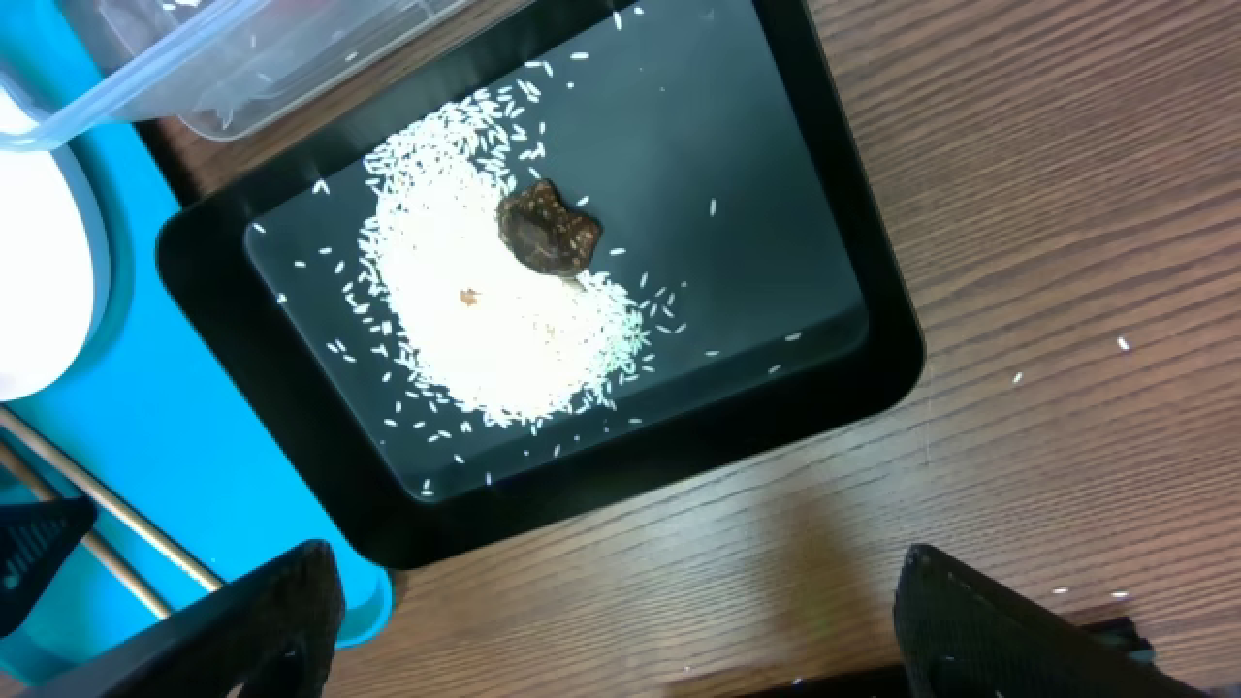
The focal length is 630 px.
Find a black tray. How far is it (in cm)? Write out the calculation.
Position in the image: (691, 123)
Opposite edges: (453, 51), (610, 504)
Size in the image = sqrt((610 - 453)^2 + (504 - 51)^2) = 479 px
Physical size ≈ 19.3 cm
Distance = focal length * physical size / size in the image = 630 * 19.3 / 479 = 25.4 cm
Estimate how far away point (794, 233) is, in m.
0.261
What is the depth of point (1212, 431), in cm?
27.1
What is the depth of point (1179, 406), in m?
0.269
